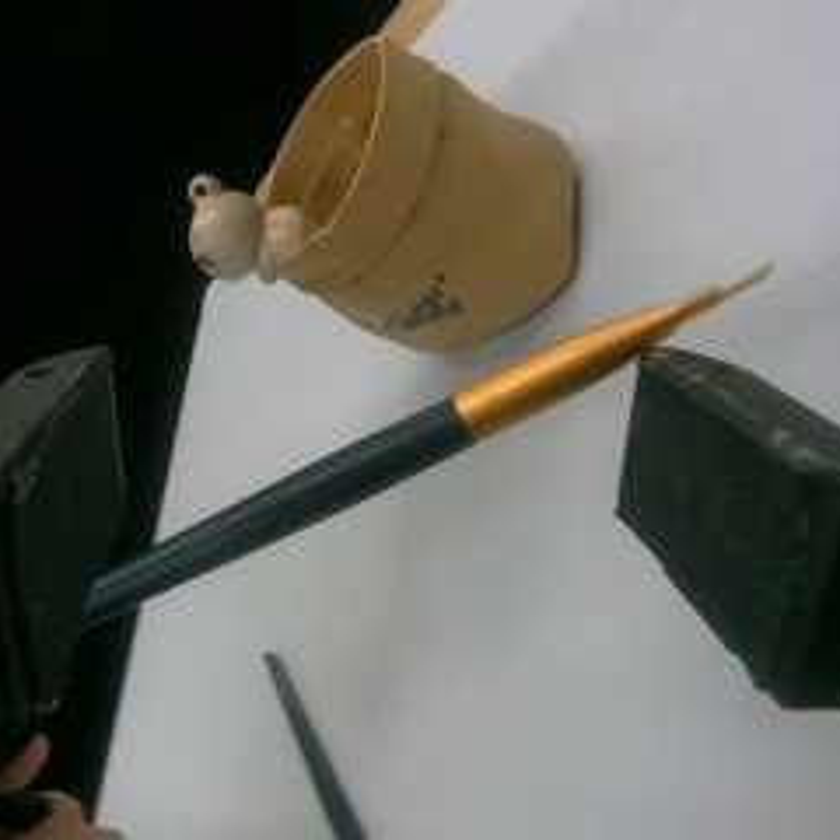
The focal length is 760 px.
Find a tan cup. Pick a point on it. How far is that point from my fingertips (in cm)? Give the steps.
Where the fingertips would meet: pixel (377, 463), depth ≈ 11.2 cm
Tan cup: pixel (428, 180), depth ≈ 20.3 cm
Forward = object depth − fingertip depth = 20.3 − 11.2 = 9.1 cm
Right of the fingertips ≈ 2.1 cm
Down from the fingertips ≈ -7.0 cm
Straight-line distance = √(forward² + right² + down²) = √(9.1² + 2.1² + (-7.0)²) = 11.7 cm
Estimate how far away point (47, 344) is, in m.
1.201
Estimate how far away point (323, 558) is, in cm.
31.4
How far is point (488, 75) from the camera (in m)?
0.312
